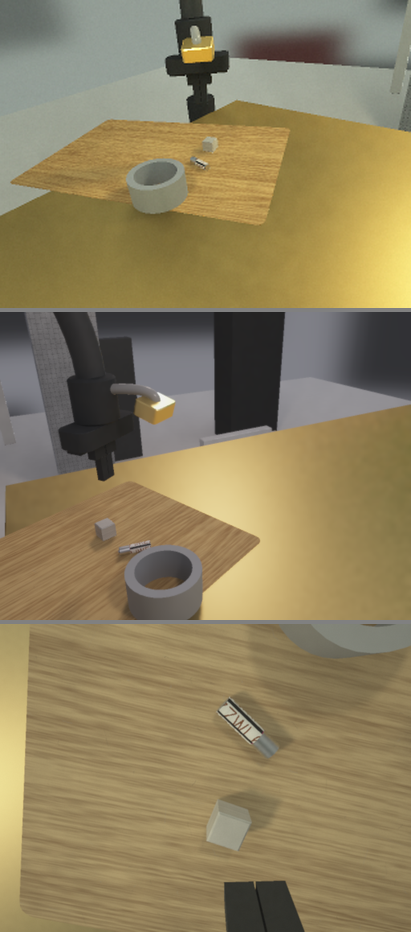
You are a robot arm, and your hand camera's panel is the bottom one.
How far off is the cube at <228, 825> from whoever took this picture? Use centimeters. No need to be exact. approx. 22 centimeters
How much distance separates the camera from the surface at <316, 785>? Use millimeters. approx. 235 millimeters
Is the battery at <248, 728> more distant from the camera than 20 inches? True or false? false
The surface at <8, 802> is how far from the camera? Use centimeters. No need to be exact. approx. 24 centimeters
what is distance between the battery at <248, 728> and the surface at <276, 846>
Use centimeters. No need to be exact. approx. 11 centimeters
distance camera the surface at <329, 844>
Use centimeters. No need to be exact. approx. 25 centimeters
